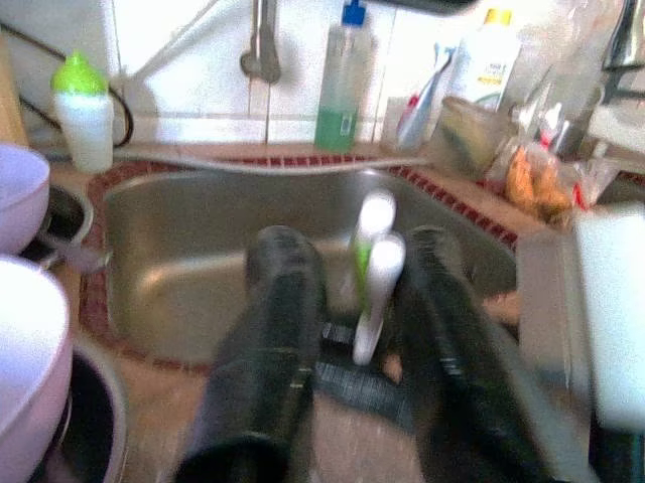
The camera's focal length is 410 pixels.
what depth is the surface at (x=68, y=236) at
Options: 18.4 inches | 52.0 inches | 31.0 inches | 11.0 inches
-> 11.0 inches
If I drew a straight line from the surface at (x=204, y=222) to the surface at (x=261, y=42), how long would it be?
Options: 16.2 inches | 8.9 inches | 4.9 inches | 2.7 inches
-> 8.9 inches
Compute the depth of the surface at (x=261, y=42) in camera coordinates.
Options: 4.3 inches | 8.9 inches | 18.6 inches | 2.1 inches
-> 18.6 inches
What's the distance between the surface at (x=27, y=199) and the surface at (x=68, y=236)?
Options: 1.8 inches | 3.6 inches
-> 1.8 inches
